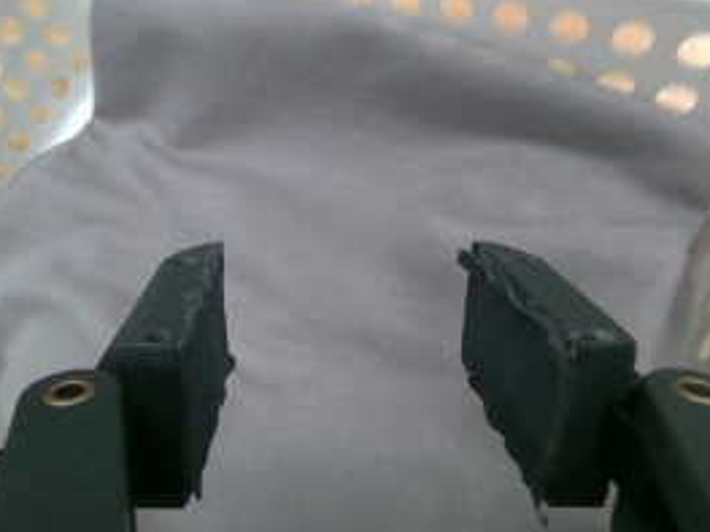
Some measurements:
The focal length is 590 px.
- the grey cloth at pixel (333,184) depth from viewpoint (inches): 7
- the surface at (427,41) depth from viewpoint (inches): 6
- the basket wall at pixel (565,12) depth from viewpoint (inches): 5
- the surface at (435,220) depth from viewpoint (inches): 7
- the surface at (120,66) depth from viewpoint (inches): 7
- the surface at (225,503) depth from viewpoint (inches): 6
